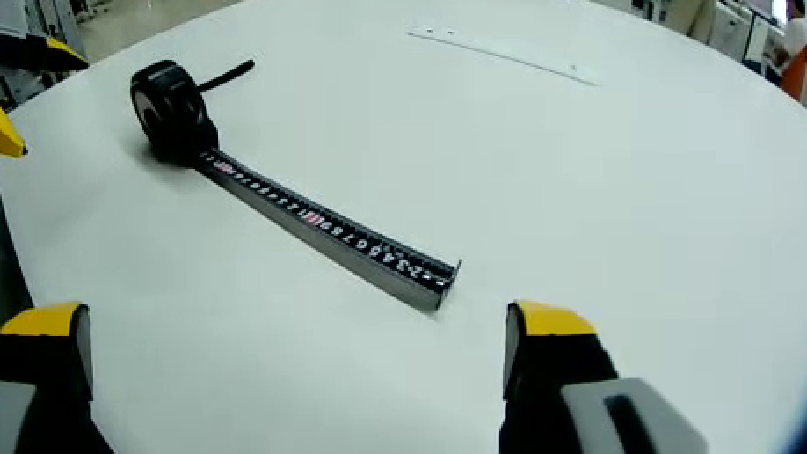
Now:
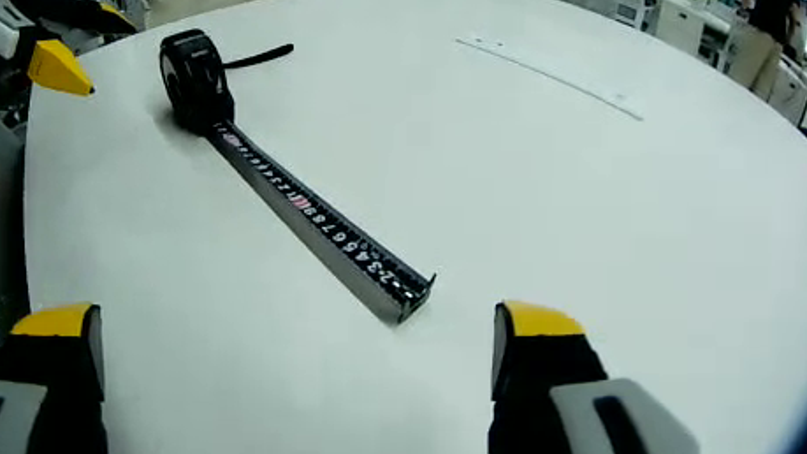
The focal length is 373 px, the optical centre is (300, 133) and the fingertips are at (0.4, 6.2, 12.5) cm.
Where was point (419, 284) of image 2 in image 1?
[447, 272]
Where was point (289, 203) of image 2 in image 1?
[302, 221]
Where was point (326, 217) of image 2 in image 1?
[343, 228]
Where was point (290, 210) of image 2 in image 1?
[306, 228]
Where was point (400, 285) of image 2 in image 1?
[430, 276]
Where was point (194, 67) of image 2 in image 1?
[174, 100]
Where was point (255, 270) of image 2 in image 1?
[272, 289]
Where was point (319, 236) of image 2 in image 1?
[341, 247]
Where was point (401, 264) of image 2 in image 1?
[426, 258]
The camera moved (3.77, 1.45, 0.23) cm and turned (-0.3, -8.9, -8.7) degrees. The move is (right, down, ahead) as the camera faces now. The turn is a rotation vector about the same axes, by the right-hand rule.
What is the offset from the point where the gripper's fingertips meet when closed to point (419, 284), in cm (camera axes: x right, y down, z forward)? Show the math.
In image 1: (447, 272)
Lens distortion: large, but it mostly cancels out here
With the camera's turn undone = (447, 272) rotated by (0.3, 8.9, 8.7) degrees = (493, 307)
Disparity in x = 493 - 419 = 74 px
Pixels from centre = 493 - 300 = 193 px
Depth = (focal length * move right - pixels from centre * move ahead) / disparity = (373 * 3.77 - 193 * 0.23) / 74 = (1406.21 - 44.39) / 74 = 1361.82 / 74 = 18.4 cm
Right of the camera: about 6.5 cm
Down from the camera: about 8.2 cm
Offset = (right, down, depth) - fingertips = (6.5, 8.2, 18.4) - (0.4, 6.2, 12.5) = (6.1, 2.0, 5.9) cm
Would closing now pinch that exact spot? no
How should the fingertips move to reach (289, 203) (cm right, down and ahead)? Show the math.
In image 1: (302, 221)
Lens distortion: small
With the camera's turn undone = (302, 221) rotated by (0.3, 8.9, 8.7) degrees = (347, 224)
Disparity in x = 347 - 289 = 58 px
Pixels from centre = 347 - 300 = 47 px
Depth = (focal length * move right - pixels from centre * move ahead) / disparity = (373 * 3.77 - 47 * 0.23) / 58 = (1406.21 - 10.81) / 58 = 1395.4 / 58 = 24.1 cm
Right of the camera = (x - centre x) * depth / focal length = (289 - 300) * 24.1 / 373 = -0.7 cm
Down from the camera = (y - centre y) * depth / focal length = (203 - 133) * 24.1 / 373 = 4.5 cm
Offset = (right, down, depth) - fingertips = (-0.7, 4.5, 24.1) - (0.4, 6.2, 12.5) = (-1.1, -1.7, 11.6) cm
Would closing now pinch that exact spot? no
